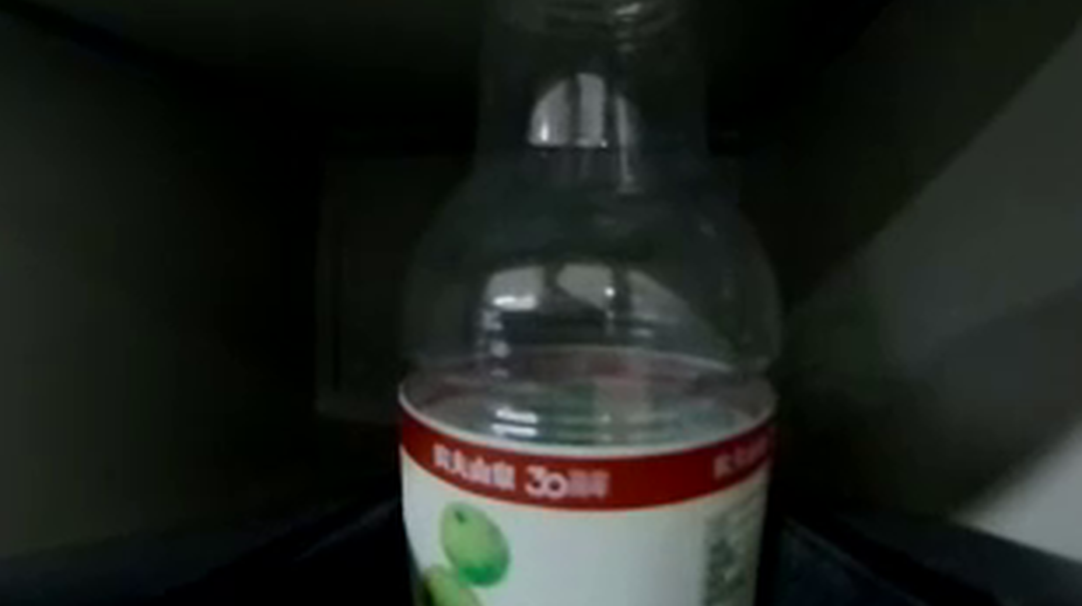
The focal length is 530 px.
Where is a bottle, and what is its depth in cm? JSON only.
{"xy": [590, 295], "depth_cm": 6.8}
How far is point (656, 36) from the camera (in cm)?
8.2
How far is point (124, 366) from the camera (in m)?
0.166
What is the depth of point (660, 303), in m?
0.069
